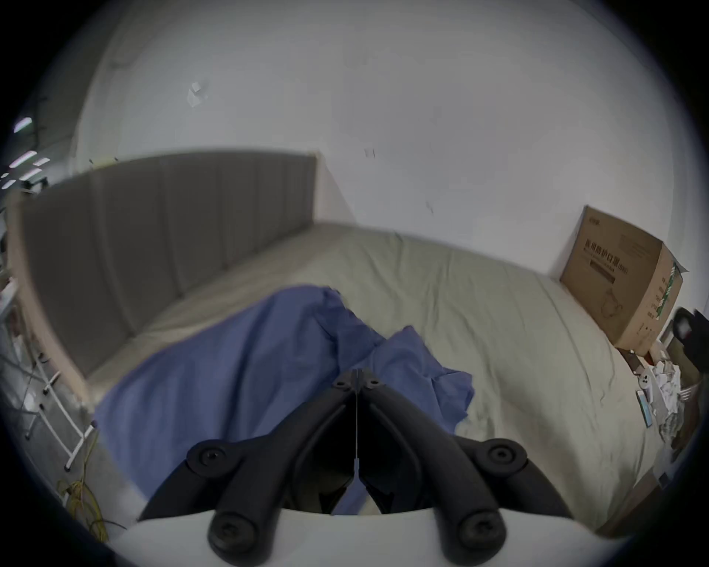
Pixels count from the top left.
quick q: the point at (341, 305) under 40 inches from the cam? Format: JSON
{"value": true}

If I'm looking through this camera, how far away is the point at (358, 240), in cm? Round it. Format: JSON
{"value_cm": 84}

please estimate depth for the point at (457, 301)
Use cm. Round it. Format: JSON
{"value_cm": 52}

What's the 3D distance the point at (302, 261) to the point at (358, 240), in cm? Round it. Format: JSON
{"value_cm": 30}

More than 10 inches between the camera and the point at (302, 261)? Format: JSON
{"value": true}

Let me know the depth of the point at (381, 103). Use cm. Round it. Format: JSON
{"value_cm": 75}

